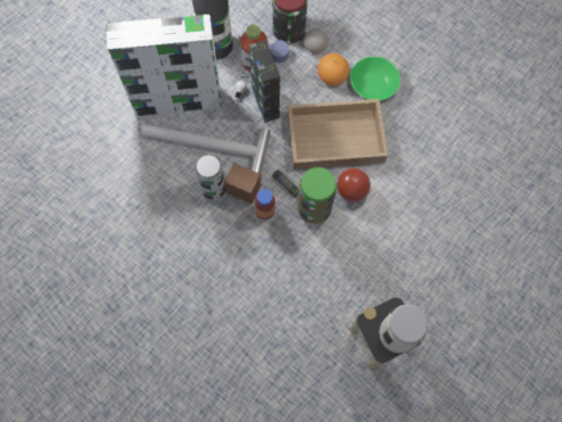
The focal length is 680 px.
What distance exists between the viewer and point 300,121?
1.535 meters

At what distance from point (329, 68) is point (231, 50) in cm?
24.5

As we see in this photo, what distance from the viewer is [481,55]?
1.599m

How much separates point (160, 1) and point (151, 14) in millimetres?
41

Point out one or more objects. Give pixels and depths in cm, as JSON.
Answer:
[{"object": "bottle", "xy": [265, 205], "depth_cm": 139.3}, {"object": "can", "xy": [211, 176], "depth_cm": 135.2}, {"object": "jar", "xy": [404, 329], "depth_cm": 115.8}, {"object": "box", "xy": [166, 64], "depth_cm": 134.2}]

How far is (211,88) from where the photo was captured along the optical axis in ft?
4.767

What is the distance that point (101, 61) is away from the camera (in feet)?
5.187

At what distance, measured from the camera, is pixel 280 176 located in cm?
147.3

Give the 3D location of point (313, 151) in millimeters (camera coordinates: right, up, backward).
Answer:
(72, 131, -1512)

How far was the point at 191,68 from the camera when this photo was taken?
1369 mm

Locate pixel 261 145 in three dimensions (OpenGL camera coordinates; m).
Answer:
(-0.043, 0.144, -1.490)

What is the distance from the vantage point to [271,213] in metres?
1.435

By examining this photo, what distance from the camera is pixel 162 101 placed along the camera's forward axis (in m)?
1.484

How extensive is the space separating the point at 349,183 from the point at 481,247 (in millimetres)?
318

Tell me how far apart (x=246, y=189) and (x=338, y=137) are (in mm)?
259
